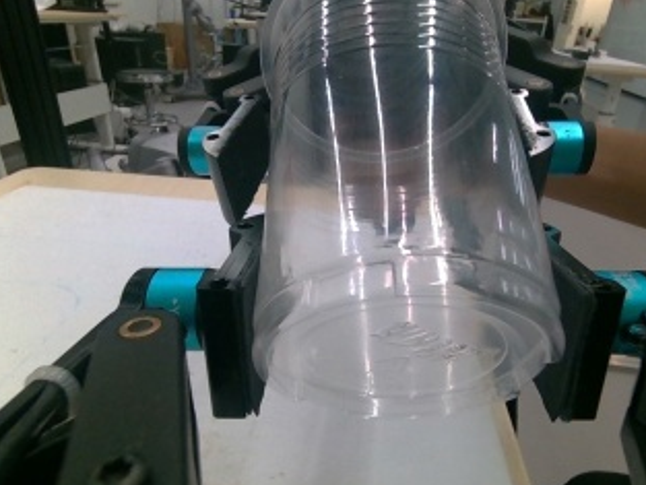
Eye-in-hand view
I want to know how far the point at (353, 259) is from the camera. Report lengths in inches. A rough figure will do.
About 3 in
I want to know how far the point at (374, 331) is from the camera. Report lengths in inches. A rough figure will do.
About 3 in
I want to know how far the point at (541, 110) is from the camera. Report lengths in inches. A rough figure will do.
About 6 in
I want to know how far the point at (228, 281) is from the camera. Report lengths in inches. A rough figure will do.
About 3 in
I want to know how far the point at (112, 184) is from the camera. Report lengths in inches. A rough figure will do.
About 24 in
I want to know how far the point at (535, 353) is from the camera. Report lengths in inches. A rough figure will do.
About 3 in
